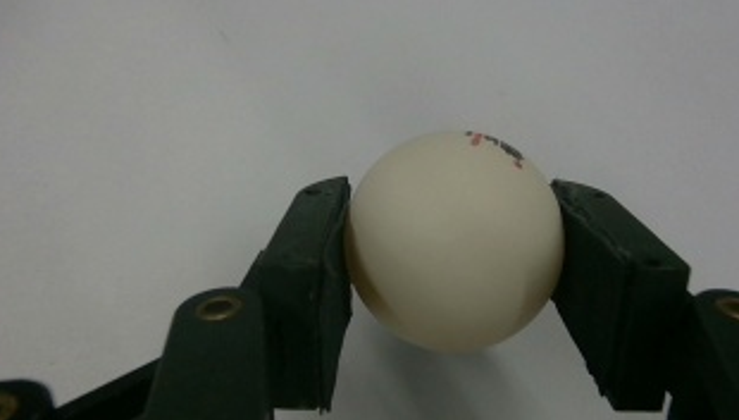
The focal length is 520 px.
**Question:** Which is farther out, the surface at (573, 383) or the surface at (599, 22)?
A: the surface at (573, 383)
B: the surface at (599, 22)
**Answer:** B: the surface at (599, 22)

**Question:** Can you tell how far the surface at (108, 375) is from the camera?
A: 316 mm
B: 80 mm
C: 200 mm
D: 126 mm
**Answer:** D: 126 mm

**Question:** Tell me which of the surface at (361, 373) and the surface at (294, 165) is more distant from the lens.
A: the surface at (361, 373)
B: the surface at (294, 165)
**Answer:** B: the surface at (294, 165)

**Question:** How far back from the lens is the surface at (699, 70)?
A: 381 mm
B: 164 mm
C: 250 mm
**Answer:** B: 164 mm

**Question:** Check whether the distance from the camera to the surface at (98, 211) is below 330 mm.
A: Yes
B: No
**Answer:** A: Yes

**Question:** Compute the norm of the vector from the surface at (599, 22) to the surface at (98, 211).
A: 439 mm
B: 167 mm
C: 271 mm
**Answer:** B: 167 mm

